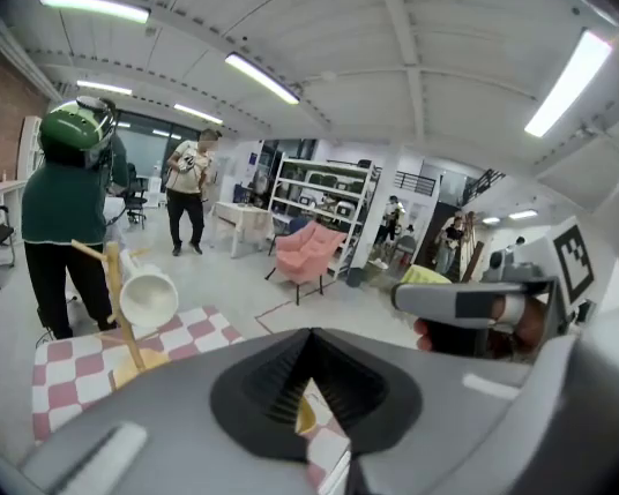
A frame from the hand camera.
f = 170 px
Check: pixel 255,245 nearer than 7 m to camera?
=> yes
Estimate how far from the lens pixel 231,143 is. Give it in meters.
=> The range from the camera to pixel 231,143 is 4.86 m.
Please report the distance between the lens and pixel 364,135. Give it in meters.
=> The range from the camera to pixel 364,135 is 2.96 m.
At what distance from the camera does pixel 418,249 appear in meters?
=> Seen from the camera, pixel 418,249 lies at a depth of 4.36 m.
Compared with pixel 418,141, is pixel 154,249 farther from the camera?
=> no
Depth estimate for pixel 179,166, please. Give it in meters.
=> From the lens, pixel 179,166 is about 1.63 m away.
